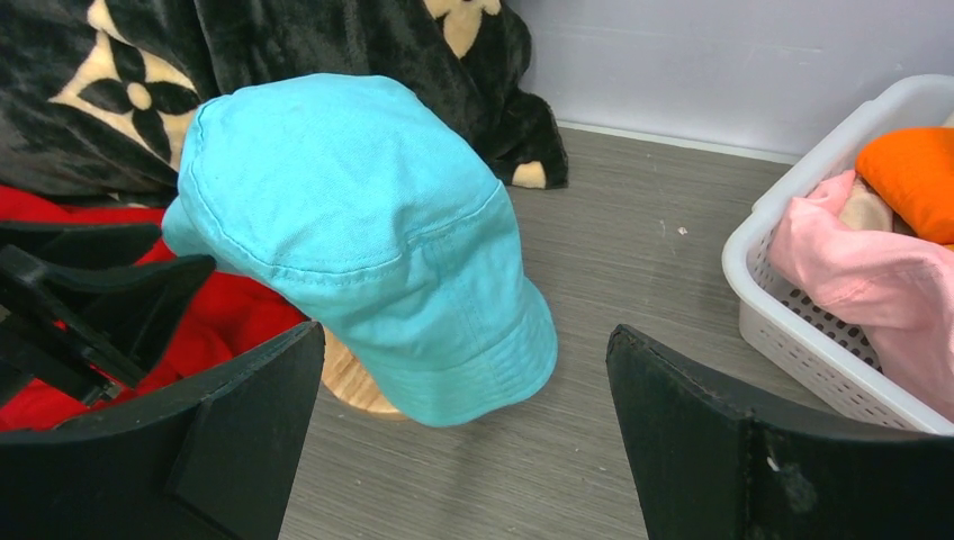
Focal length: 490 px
How far to the side of the end effector does the teal hat at <342, 203> lie?
A. left by 5.1 cm
B. right by 5.1 cm
Answer:
A. left by 5.1 cm
What is the distance that the fingertips are from the white basket at <819, 348>?
A. 23.1 cm
B. 33.1 cm
Answer:
A. 23.1 cm
